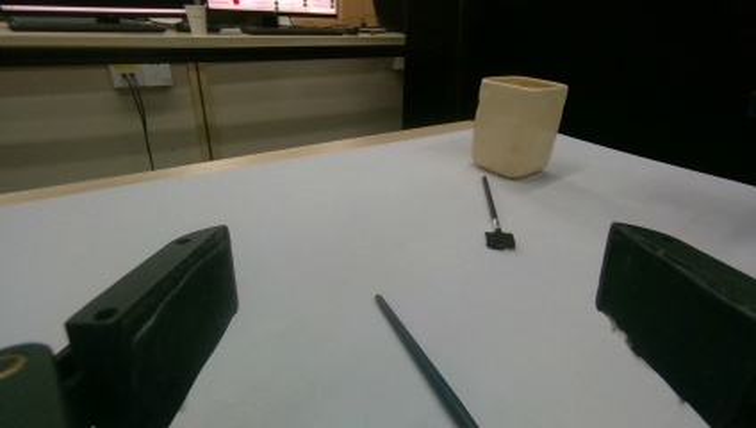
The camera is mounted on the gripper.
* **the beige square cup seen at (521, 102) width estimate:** 10 cm.
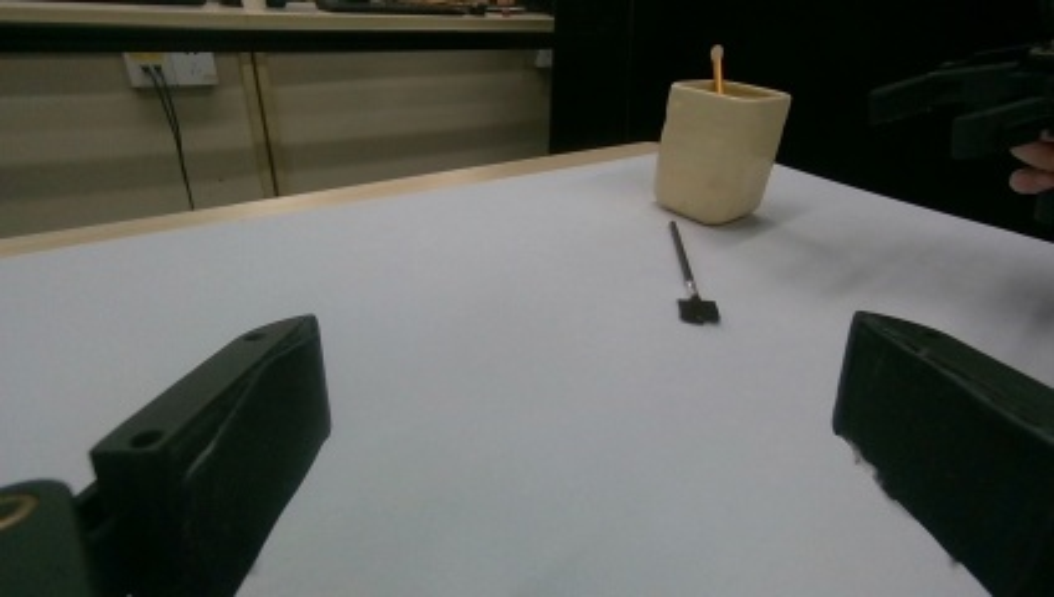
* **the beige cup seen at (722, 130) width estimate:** 10 cm.
